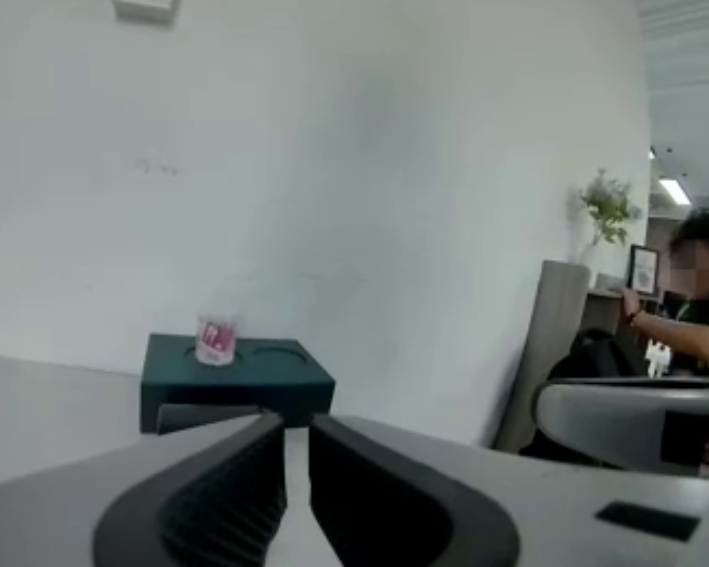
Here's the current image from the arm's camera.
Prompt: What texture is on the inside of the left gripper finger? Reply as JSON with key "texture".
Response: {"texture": "ridged"}

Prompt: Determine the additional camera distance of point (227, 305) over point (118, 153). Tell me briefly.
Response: Estimated 0.126 meters.

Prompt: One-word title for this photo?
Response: Workspace

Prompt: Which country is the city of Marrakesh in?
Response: Marrakesh is in Morocco.

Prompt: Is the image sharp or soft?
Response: Somewhat soft and blurry

